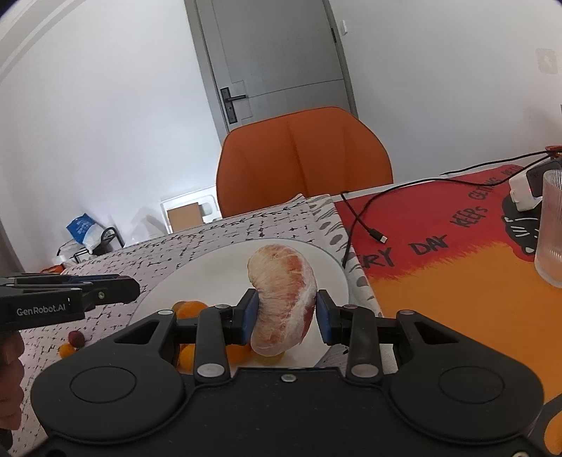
The picture puts the peeled pomelo segment near 283,299 at a depth of 127 millimeters.
The camera depth at the small red fruit near 76,338 is 228 millimeters.
Relative to the camera, the spot at pixel 314,145 sits at a depth of 727 millimeters.
The spot at pixel 480,338 sits 158 millimeters from the camera.
Relative to the camera, the spot at pixel 284,44 sits at a depth of 1330 millimeters.
The picture puts the spot at pixel 296,286 at a depth of 133 millimeters.
Looking through the camera, the spot at pixel 340,38 is about 1315 millimeters away.
